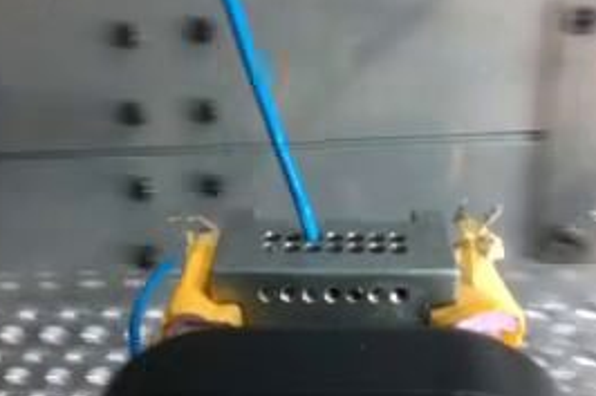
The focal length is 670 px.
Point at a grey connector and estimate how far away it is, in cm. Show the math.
Position in the image: (352, 278)
Edges: (215, 275), (455, 266)
Size in pixels = √((455 - 215)² + (275 - 266)²) = 240 px
Actual size ≈ 4.2 cm
Depth = focal length × actual size / size in pixels = 670 × 4.2 / 240 = 11.7 cm
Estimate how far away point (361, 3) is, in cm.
26.9
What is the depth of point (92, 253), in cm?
31.1
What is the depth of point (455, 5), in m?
0.264
